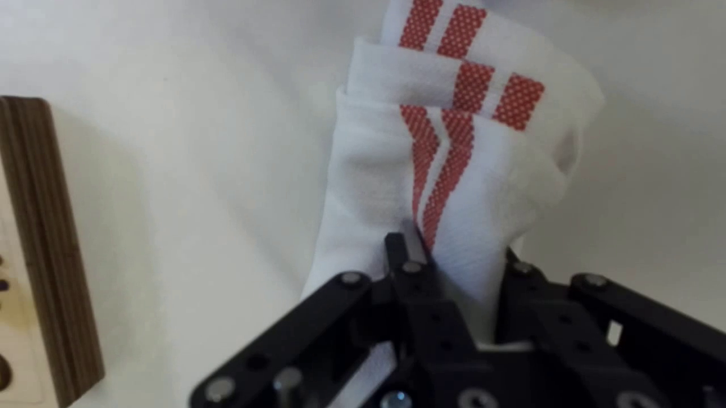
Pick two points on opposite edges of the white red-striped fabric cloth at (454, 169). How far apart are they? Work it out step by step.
Actual size ≈ 8.4 cm
Opposite edges: (335, 128), (553, 204)
Size in the image = √((553 - 335)² + (204 - 128)²) = 231 px
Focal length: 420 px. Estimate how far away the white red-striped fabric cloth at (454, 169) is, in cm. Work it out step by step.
Distance from the camera = focal length · actual size / size in the image = 420 · 8.4 / 231 = 15.3 cm
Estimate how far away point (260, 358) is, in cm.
8.9
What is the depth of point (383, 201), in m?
0.161
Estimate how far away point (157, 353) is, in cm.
21.8
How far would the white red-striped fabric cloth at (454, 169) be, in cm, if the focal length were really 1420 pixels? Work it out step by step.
Distance from the camera = focal length · actual size / size in the image = 1420 · 8.4 / 231 = 51.6 cm
